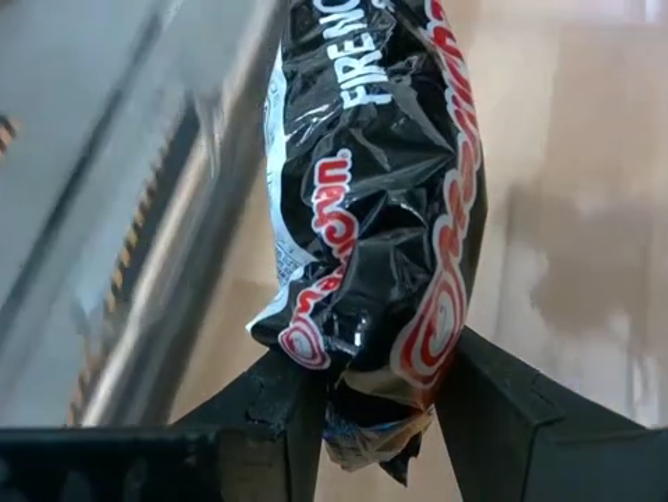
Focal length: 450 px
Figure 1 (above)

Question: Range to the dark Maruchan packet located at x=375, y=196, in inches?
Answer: 3.0

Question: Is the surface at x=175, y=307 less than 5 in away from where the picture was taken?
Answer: no

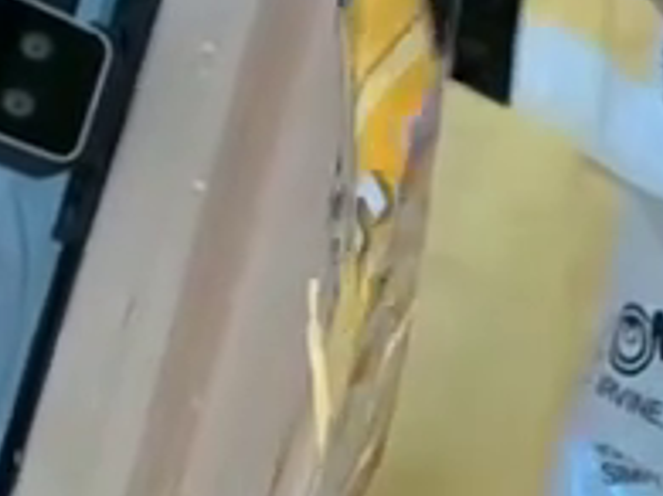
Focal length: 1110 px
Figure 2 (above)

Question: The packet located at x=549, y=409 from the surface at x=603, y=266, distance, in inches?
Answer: 0.4

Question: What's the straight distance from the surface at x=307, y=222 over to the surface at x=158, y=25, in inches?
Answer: 5.4

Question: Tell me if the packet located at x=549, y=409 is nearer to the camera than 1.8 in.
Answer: no

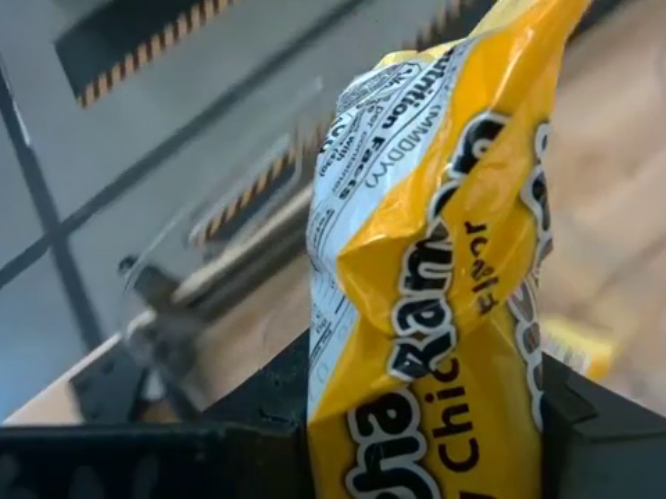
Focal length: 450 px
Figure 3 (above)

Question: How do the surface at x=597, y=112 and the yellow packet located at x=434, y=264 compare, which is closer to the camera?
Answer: yellow packet located at x=434, y=264

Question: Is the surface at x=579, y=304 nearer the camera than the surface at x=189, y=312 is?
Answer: yes

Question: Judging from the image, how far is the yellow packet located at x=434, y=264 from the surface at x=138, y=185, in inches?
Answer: 71.4

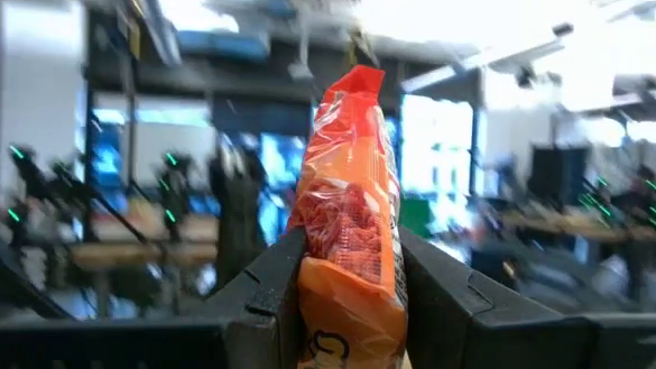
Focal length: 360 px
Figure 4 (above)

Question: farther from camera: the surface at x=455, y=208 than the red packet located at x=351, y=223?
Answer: yes

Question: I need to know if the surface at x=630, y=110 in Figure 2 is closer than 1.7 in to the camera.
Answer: no

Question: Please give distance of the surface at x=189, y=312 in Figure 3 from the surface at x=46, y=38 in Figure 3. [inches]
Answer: 98.7

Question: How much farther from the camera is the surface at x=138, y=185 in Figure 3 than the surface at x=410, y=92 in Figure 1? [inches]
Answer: 63.7

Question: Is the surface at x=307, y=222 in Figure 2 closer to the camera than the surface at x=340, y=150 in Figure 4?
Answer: no

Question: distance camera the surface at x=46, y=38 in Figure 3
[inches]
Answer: 87.0

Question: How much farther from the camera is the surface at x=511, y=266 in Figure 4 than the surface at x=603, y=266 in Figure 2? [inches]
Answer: 133.1

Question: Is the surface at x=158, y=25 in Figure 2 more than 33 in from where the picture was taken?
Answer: no

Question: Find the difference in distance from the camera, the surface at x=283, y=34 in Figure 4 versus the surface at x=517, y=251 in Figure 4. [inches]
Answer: 25.1

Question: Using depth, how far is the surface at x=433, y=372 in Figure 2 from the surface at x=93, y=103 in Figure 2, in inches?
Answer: 11.9

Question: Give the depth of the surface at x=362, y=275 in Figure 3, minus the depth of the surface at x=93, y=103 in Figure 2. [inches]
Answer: -11.6

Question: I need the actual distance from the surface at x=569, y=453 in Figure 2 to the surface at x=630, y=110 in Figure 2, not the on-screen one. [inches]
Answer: 0.9

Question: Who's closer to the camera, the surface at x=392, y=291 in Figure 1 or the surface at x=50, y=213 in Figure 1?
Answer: surface at x=392, y=291 in Figure 1

